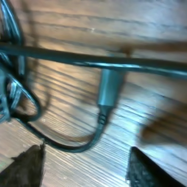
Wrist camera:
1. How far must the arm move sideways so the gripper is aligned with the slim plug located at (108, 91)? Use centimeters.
For the slim plug located at (108, 91): 1.1 cm to the right.
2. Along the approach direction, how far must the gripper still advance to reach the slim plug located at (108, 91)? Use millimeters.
11 mm or so.
